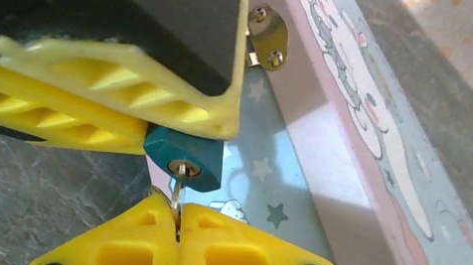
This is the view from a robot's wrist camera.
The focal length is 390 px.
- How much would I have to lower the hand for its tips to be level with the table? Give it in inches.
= 3.5
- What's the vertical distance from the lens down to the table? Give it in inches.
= 6.9
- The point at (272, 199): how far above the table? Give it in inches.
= 3.2
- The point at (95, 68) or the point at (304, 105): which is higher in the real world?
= point at (95, 68)
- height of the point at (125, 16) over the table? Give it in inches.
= 5.5
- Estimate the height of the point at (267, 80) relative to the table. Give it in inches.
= 3.7
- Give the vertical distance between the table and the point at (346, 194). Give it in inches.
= 4.0
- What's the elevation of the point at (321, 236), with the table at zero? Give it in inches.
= 3.6
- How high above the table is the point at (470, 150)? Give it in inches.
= 0.0
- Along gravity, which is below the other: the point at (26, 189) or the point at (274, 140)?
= point at (26, 189)
